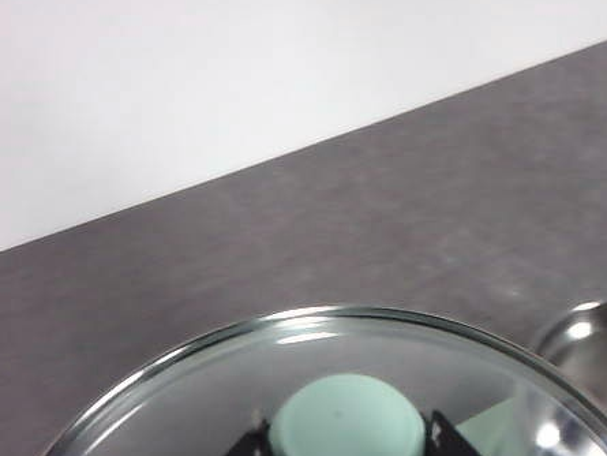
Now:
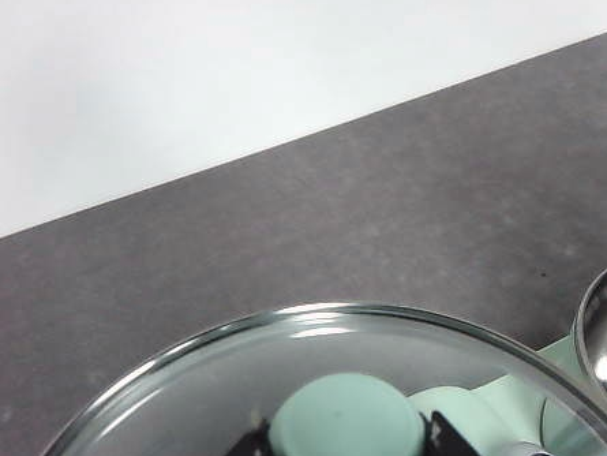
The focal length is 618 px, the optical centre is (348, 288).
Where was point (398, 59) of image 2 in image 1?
[330, 91]
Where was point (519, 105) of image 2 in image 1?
[456, 138]
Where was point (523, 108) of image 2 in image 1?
[460, 141]
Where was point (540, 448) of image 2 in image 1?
out of view
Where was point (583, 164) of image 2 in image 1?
[523, 199]
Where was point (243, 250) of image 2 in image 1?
[161, 300]
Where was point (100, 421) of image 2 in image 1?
moved
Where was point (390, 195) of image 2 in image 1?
[324, 235]
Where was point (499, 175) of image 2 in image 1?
[438, 211]
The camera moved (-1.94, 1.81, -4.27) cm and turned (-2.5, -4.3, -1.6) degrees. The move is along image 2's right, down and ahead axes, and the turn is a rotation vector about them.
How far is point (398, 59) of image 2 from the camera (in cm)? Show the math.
Same point in image 1: (330, 91)
Lens distortion: small
Corrected for the turn = (330, 91) rotated by (2.5, 4.3, 1.6) degrees = (382, 61)
Parallax in x = 382 − 398 = -16 px
Pixels from centre = 382 − 348 = 34 px
Depth = (focal length × move right − pixels from centre × move ahead) / parallax = (618 × (-1.94) − 34 × (-4.27)) / (-16) = (-1198.92 − (-145.18)) / (-16) = -1053.74 / (-16) = 65.9 cm
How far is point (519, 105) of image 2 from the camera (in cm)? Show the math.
Same point in image 1: (456, 138)
Lens distortion: small
Corrected for the turn = (456, 138) rotated by (2.5, 4.3, 1.6) degrees = (511, 110)
Parallax in x = 511 − 519 = -8 px, too small to triangulate
Estimated depth ≈ 70.3 cm
